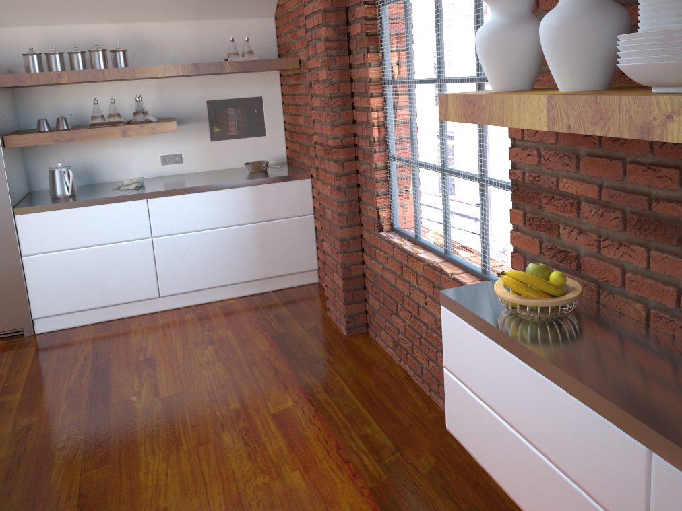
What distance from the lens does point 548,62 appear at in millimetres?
1318

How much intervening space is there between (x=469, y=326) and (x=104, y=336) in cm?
292

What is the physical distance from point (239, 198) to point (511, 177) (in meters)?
2.61

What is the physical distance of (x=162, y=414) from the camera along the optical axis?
2.99m

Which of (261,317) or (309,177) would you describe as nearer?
(261,317)

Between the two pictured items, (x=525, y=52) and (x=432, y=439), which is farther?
(x=432, y=439)

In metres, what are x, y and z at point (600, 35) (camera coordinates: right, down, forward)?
(0.55, -0.46, 1.21)

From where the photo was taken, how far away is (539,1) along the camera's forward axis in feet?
5.51

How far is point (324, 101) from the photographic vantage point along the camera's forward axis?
335 cm

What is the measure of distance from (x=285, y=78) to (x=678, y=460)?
13.5 ft

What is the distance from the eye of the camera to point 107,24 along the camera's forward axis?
14.0ft

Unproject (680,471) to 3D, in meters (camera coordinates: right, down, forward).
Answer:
(0.60, 0.38, 1.10)

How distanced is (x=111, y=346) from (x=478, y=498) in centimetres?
246

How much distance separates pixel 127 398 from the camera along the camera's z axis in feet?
10.4

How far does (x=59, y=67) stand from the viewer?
3.88 meters

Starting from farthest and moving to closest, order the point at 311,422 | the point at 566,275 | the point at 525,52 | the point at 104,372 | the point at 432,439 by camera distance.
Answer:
1. the point at 104,372
2. the point at 311,422
3. the point at 432,439
4. the point at 566,275
5. the point at 525,52

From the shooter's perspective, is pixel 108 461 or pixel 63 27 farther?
pixel 63 27

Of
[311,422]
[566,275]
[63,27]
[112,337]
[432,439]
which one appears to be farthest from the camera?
[63,27]

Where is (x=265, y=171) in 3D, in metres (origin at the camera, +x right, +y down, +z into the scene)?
(-0.59, -0.65, 4.57)

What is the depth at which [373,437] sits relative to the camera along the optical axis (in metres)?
2.69

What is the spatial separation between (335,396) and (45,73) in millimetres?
2696

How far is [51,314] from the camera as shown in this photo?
403 cm

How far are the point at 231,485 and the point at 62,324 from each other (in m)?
2.23
